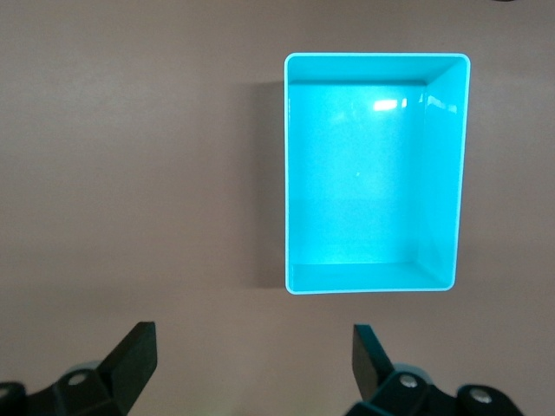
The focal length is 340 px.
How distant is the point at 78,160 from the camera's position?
1.734 feet

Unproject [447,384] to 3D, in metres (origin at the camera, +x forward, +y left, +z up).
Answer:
(0.591, -0.299, -0.312)

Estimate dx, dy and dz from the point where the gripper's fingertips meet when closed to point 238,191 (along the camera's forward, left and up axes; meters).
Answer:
(0.377, 0.055, 0.088)

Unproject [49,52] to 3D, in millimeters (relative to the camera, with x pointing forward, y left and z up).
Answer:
(506, 350, 239)

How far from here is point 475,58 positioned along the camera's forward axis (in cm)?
52.0

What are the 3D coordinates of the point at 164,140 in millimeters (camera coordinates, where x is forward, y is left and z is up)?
(528, 182, 108)

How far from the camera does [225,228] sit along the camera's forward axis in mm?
549

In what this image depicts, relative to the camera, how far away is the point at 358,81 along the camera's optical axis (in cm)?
52.0

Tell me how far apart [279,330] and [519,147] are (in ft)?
1.630

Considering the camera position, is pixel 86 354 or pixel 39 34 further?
pixel 86 354

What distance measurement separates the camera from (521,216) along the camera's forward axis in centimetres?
55.3

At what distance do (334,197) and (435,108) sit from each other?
0.656 feet

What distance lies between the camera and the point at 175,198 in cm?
54.0

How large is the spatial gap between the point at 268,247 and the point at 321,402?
30.0cm

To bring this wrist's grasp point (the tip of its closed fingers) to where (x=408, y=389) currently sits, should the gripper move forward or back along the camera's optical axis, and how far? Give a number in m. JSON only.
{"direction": "back", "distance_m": 0.064}

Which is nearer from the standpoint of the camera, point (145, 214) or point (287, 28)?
point (287, 28)

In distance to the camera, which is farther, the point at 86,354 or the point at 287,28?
the point at 86,354

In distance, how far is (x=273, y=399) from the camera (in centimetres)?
59.2

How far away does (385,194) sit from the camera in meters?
0.546

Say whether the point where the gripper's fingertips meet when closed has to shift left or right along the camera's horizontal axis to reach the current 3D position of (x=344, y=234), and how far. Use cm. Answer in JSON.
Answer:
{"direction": "right", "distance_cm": 11.8}

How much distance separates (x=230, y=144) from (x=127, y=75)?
0.188m

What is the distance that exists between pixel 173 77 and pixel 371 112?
313 mm

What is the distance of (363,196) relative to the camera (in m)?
0.546

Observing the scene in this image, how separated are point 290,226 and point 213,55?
29.3 centimetres

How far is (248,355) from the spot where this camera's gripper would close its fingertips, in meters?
0.461
